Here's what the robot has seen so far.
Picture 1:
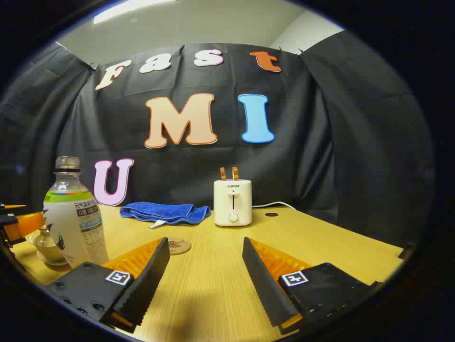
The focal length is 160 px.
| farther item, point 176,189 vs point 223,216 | point 176,189 |
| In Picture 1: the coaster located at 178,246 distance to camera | 13.4in |
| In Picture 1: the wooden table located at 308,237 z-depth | 13.9in |
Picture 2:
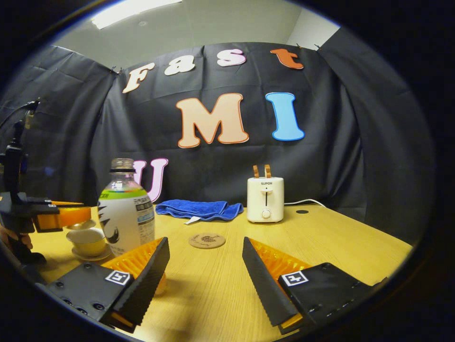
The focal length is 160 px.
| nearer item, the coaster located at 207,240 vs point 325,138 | the coaster located at 207,240 |
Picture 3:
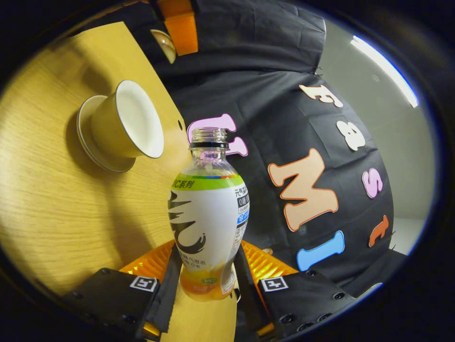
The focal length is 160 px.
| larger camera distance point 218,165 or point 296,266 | point 296,266 |
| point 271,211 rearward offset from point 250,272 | 25.0in |
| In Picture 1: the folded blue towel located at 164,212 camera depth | 24.3in |
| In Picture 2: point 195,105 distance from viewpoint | 32.1in |
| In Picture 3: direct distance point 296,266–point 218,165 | 32.9in |
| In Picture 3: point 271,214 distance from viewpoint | 28.0in |
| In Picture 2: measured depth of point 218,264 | 10.4in |
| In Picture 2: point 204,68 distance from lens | 32.3in |
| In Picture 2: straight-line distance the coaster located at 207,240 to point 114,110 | 40.7in |
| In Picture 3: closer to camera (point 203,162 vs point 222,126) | point 203,162 |
